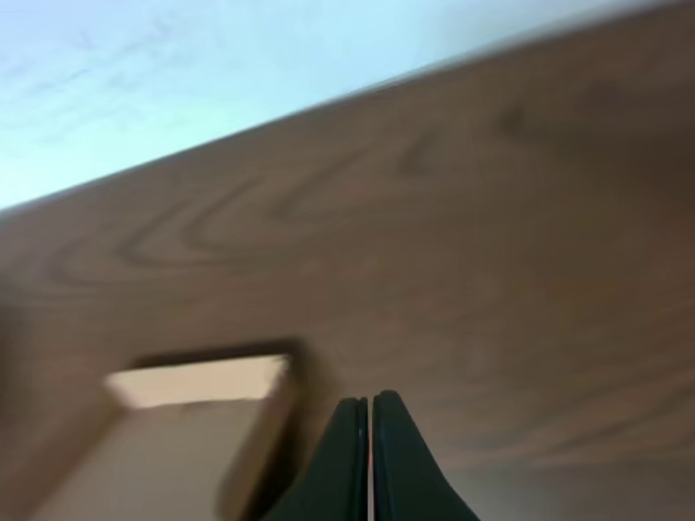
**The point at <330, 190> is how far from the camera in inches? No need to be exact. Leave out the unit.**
17

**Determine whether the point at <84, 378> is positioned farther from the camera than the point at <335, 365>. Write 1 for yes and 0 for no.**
1

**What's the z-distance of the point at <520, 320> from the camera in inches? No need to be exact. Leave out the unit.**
13

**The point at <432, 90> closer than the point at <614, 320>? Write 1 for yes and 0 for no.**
0

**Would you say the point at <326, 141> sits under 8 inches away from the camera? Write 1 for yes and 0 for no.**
0

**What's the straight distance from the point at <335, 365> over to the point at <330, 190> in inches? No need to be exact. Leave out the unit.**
6

